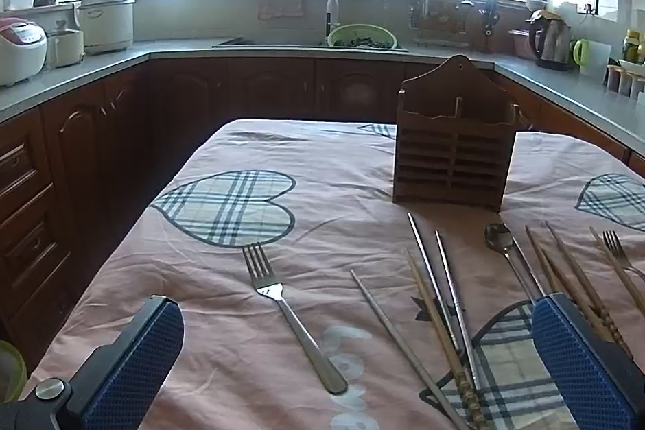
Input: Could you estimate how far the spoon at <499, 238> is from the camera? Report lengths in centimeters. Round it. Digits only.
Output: 46
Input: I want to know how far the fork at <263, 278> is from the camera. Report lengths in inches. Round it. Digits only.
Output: 15
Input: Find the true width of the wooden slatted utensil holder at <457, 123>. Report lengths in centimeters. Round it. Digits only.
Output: 15
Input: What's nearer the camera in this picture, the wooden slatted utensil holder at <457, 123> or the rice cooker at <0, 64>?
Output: wooden slatted utensil holder
